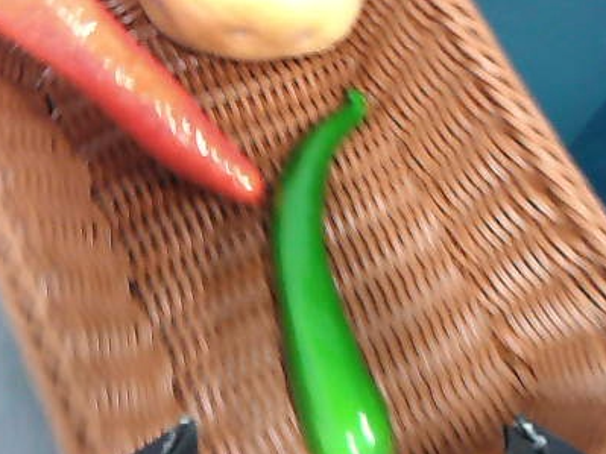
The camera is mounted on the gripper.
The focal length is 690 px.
Input: From the camera's angle, does the orange-red carrot head right if it's pushed at the green pepper seen at (321, 319)?
Output: yes
Input: After rotating the image 180 degrees, would the green pepper seen at (321, 319) be shown higher than the orange-red carrot?
Output: yes
Input: Would a gripper nudging the orange-red carrot straight to the image's closest side edge push it right or left?
Output: left
Input: If y coordinates were measured upward from the bottom edge of the photo, which of the green pepper seen at (321, 319) or the orange-red carrot would have the smaller y?
Output: the green pepper
